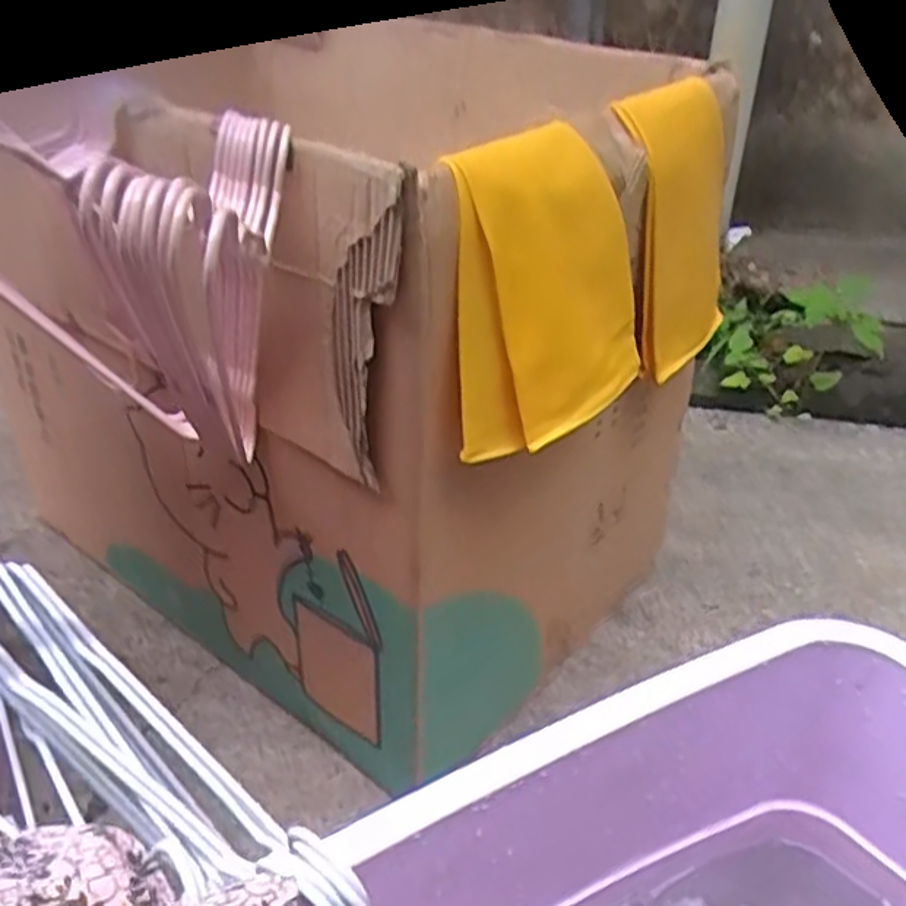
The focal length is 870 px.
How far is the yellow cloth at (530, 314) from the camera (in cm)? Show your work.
Edge pixels: (530, 129), (547, 445)
Real size ~ 25.4 cm
Size in the image = sqrt((547 - 530)**2 + (445 - 129)**2) = 316 px
Depth = focal length * real size / size in the image = 870 * 25.4 / 316 = 69.9 cm
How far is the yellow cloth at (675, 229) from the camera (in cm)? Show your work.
Edge pixels: (664, 85), (695, 356)
Real size ~ 27.0 cm
Size in the image = sqrt((695 - 664)**2 + (356 - 85)**2) = 273 px
Depth = focal length * real size / size in the image = 870 * 27.0 / 273 = 86.0 cm
